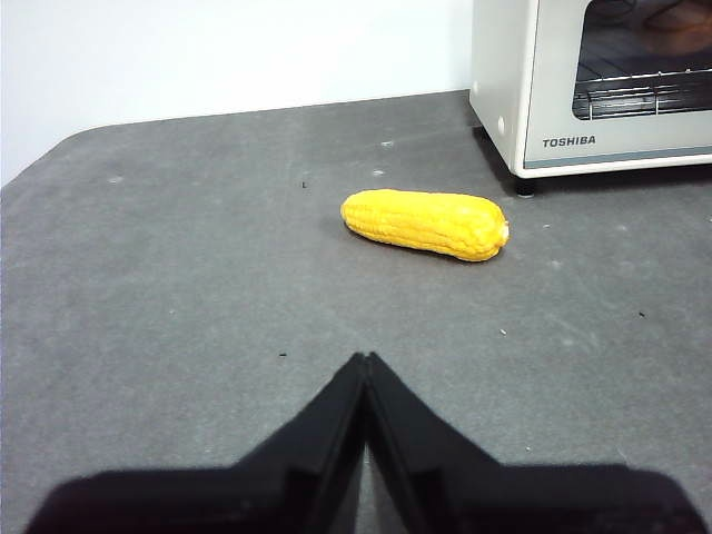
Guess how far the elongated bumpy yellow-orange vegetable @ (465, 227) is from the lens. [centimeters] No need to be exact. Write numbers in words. Thirty-four centimetres
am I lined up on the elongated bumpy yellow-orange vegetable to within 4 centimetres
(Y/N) N
